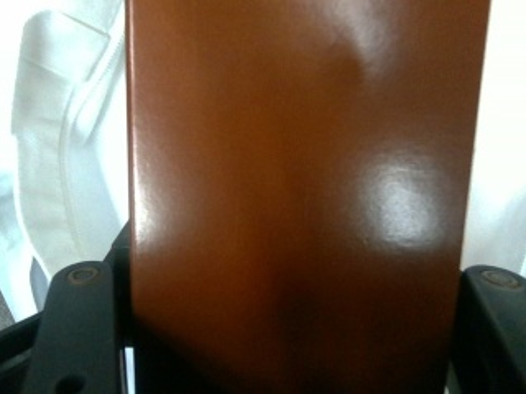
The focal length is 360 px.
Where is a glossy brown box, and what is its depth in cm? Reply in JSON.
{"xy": [303, 189], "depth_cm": 6.6}
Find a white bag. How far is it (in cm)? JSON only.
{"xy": [64, 164], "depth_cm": 17.2}
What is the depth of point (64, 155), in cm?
17.2
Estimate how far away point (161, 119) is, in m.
0.065
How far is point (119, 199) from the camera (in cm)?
19.8
